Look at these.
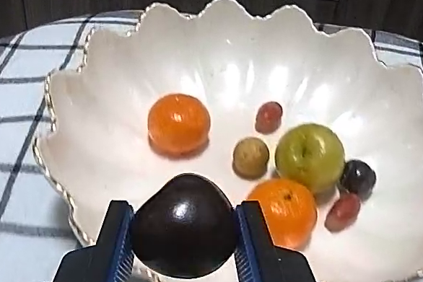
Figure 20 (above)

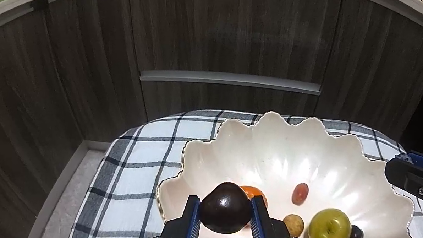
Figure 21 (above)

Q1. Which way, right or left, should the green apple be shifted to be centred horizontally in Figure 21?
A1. left

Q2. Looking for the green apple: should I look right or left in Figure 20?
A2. right

